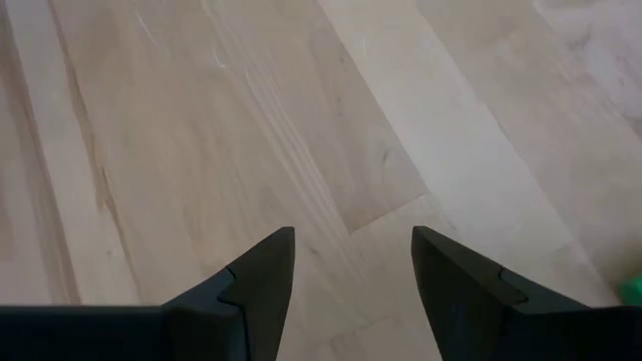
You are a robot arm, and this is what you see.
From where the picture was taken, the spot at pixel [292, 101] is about 8 in away.
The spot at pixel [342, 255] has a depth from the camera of 7 in.
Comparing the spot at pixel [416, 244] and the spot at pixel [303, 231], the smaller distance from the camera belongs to the spot at pixel [416, 244].
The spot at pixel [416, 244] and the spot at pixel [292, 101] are 5 in apart.
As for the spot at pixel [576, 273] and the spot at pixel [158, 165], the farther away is the spot at pixel [158, 165].
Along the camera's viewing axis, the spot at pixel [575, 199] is 6 in out.
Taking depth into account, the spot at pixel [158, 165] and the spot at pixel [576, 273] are 10 in apart.
